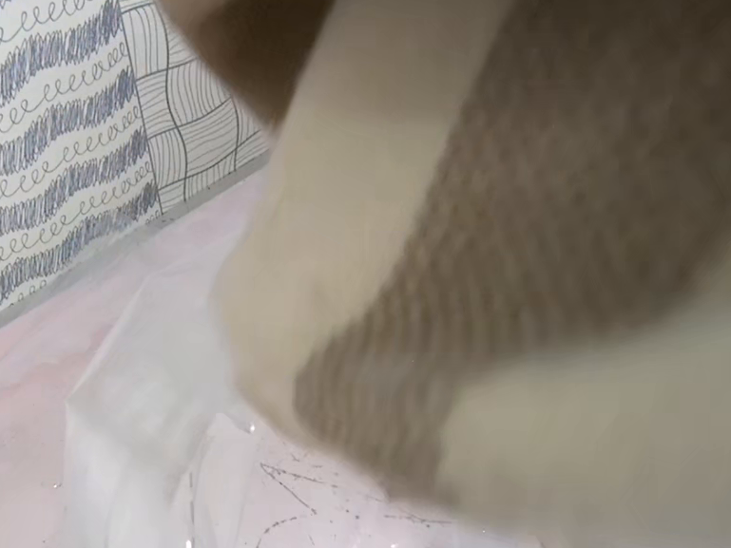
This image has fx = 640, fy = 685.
Operator: How far from the camera would you say the spot at 198,162 is, in millimetres? Use a full sentence.
Robot: The camera sees the spot at 198,162 at a depth of 666 mm.
Operator: Which is nearer to us in this shot, the spot at 46,269 or the spot at 185,199? Use a full sentence.
Robot: Of the spot at 46,269 and the spot at 185,199, the one in front from the camera's view is the spot at 46,269.
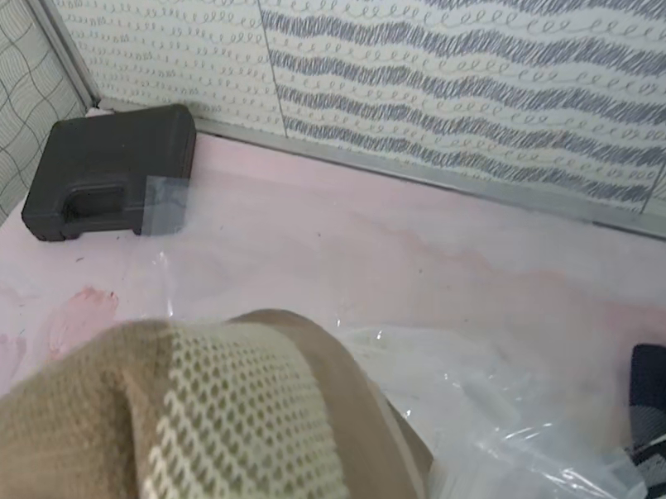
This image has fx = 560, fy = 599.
Operator: How far from the camera would you say the spot at 175,195 is, in millimetres? Use a full sentence.
Robot: The camera sees the spot at 175,195 at a depth of 723 mm.
Operator: Which is nearer to us in this shot, the spot at 334,52 or the spot at 202,148? Use a full sentence.
Robot: Of the spot at 334,52 and the spot at 202,148, the one in front from the camera's view is the spot at 334,52.
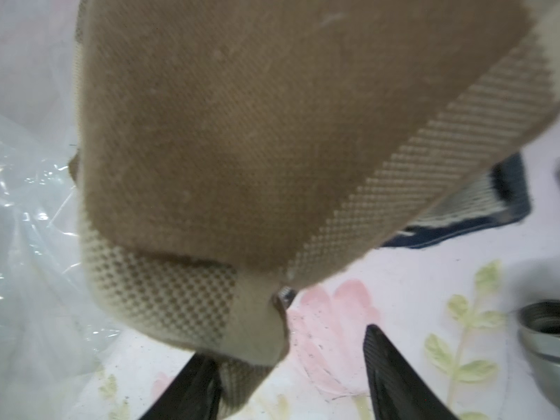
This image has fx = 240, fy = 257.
Operator: How far from the camera would you say the spot at 464,74 is, in millimetres? Use a full sentence.
Robot: The camera sees the spot at 464,74 at a depth of 51 mm.
Operator: Which is nearer to us in this shot, the spot at 44,188 or the spot at 547,268? Use a full sentence.
Robot: Of the spot at 44,188 and the spot at 547,268, the one in front from the camera's view is the spot at 547,268.
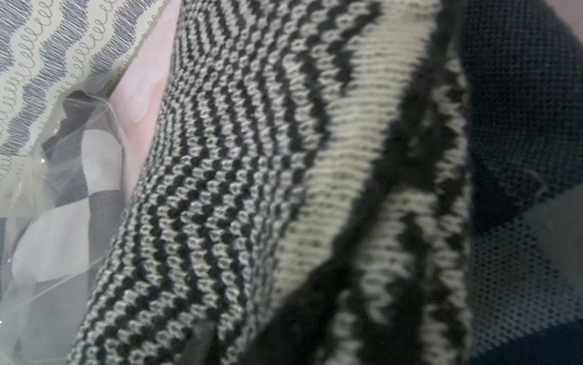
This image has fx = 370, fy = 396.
Operator: How far from the camera would you say the spot at 430,328 is, in millimetres? Use a full sentence.
Robot: The camera sees the spot at 430,328 at a depth of 74 mm.
Operator: Which is nearer to us in this shot, the spot at 232,1 or the spot at 55,170? Use a full sentence.
Robot: Of the spot at 232,1 and the spot at 55,170, the one in front from the camera's view is the spot at 232,1.
